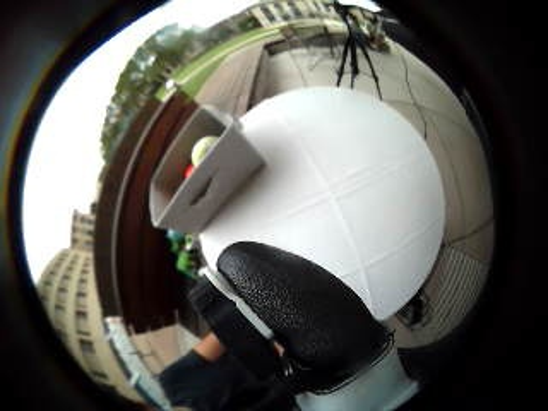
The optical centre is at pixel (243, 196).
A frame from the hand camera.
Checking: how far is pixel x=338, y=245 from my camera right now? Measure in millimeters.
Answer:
~228 mm.
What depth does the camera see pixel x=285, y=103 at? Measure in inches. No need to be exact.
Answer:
~16 in.
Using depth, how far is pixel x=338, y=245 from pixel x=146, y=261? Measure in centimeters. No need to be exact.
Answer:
~116 cm.
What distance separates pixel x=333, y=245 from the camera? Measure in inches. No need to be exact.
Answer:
~9 in.
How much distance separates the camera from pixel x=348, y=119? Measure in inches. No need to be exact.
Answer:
~11 in.
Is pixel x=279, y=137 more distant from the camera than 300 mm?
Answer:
Yes.
